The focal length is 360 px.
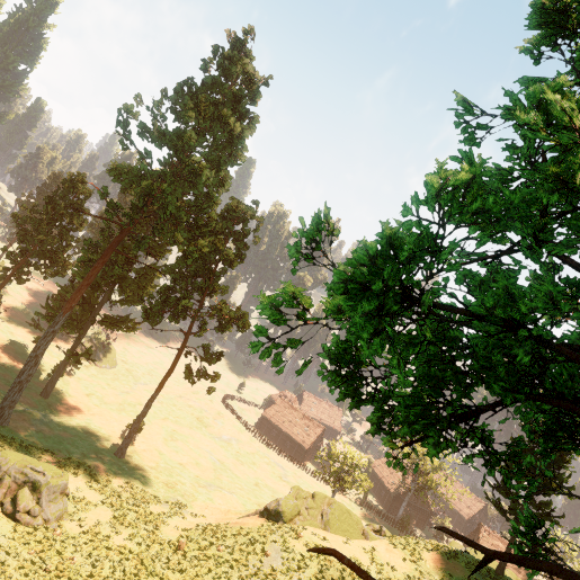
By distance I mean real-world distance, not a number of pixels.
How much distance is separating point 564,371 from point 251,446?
65940 mm

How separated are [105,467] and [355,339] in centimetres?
3799

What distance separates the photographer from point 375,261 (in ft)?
13.1

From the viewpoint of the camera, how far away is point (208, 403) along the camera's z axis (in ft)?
231

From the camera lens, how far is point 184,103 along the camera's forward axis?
113 ft

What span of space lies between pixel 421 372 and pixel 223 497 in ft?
137

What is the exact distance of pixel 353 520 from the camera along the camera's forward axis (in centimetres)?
3137

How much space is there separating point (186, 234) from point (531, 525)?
104 ft

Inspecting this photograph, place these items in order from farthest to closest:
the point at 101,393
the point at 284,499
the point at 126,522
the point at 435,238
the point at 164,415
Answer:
the point at 164,415 > the point at 101,393 > the point at 284,499 > the point at 126,522 > the point at 435,238

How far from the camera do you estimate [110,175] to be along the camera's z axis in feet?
115

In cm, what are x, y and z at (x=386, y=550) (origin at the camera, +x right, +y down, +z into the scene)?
(737, 1996, 2962)

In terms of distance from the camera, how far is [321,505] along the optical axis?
3101cm

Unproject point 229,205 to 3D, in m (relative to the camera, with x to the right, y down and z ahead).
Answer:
(-6.81, -9.45, 38.97)

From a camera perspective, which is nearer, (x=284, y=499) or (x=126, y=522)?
(x=126, y=522)

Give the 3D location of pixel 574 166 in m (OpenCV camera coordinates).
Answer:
(2.41, -1.07, 3.12)

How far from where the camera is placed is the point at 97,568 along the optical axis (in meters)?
20.4

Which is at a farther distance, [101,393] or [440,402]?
[101,393]

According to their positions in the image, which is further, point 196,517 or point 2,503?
point 196,517

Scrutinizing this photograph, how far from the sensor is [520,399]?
5.07m

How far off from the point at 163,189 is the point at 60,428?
27.3 m

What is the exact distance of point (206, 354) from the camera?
37.9 meters

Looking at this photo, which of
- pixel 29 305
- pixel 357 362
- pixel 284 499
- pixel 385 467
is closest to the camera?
pixel 357 362

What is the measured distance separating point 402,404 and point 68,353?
43.6m
